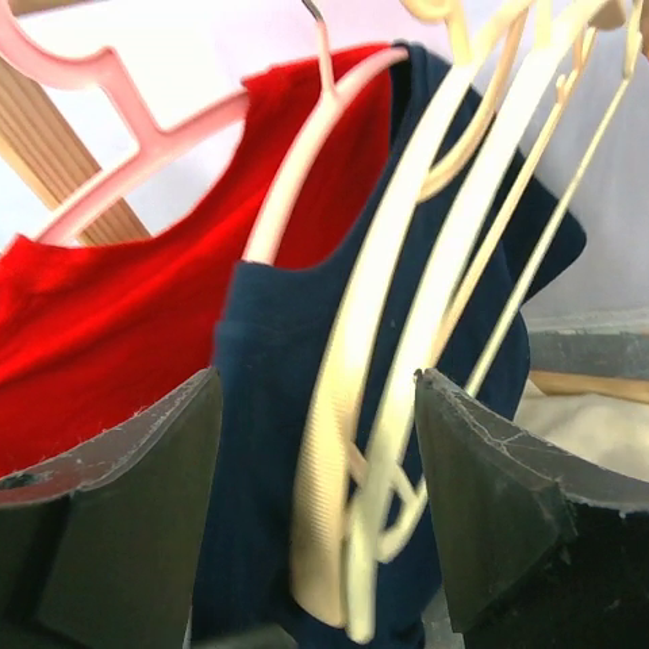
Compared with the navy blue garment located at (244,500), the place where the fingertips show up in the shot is higher.
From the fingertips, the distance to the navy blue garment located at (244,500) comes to 55 mm.
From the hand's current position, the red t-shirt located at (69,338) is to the left.
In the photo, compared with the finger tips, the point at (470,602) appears lower.
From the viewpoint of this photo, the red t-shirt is 297 mm away.
